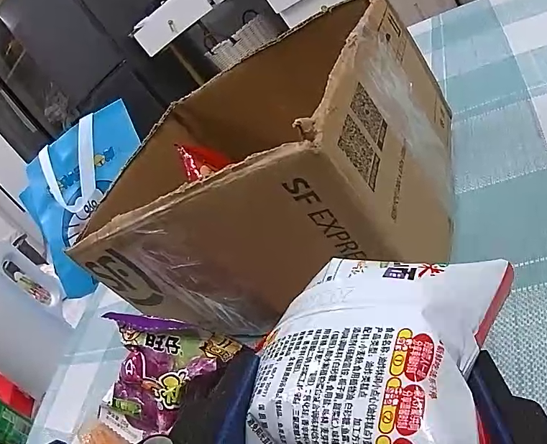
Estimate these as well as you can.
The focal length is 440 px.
Depth of the red packet at x=198, y=162 from the viewer? In cm, please. If something is missing from the image, reply "not visible". -> The camera is 31.1 centimetres from the red packet at x=198, y=162.
nearer the camera? the point at x=271, y=133 or the point at x=543, y=342 -> That's the point at x=543, y=342.
Farther one, the white-and-red snack bag at x=384, y=381 or the point at x=75, y=312? If something is missing from the image, reply "not visible". -> I'd go with the point at x=75, y=312.
